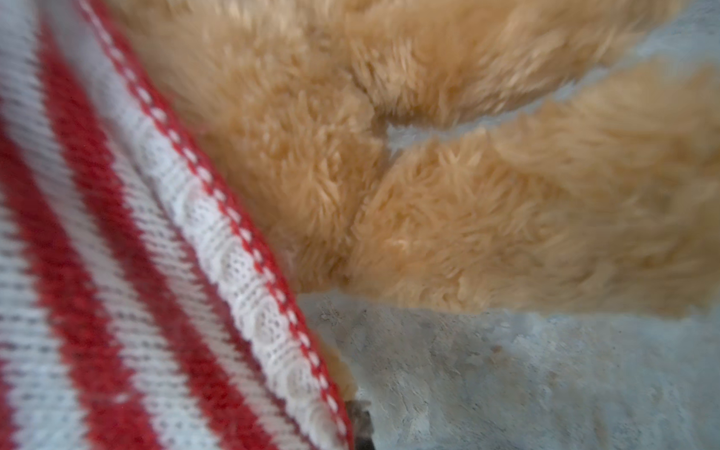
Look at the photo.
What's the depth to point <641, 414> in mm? Roughly 134 millimeters.
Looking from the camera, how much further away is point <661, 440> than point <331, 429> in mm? That's about 67 millimeters.
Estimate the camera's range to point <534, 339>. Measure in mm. Close to 155 millimeters.
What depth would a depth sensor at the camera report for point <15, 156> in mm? Its depth is about 44 millimeters.
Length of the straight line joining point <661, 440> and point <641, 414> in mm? 10 millimeters or so.
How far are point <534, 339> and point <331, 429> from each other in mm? Roughly 137 millimeters.
